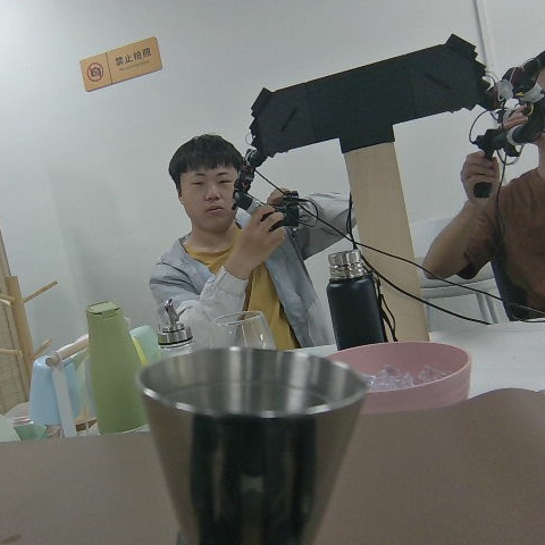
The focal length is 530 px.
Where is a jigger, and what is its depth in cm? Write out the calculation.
Pixel: (231, 451)
Edges: (156, 446), (346, 446)
Span in the image = 346 - 156 = 190 px
Real span ≈ 8.1 cm
Depth = focal length * real span / span in the image = 530 * 8.1 / 190 = 22.6 cm
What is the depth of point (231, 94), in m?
2.391
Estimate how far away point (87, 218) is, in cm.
263.8
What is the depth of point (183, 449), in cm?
21.6
